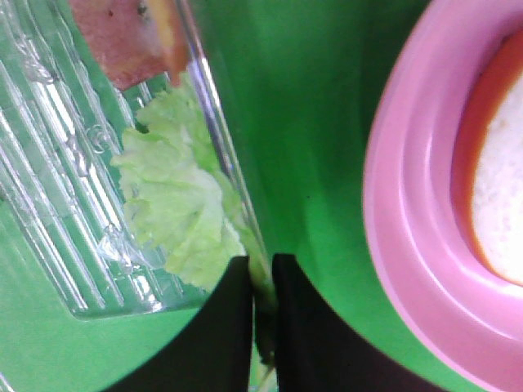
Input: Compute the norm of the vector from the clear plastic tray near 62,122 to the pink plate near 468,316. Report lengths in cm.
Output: ~18.3 cm
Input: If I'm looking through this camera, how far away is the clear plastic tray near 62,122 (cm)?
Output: ~16.8 cm
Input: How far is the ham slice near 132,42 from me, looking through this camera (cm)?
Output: ~14.5 cm
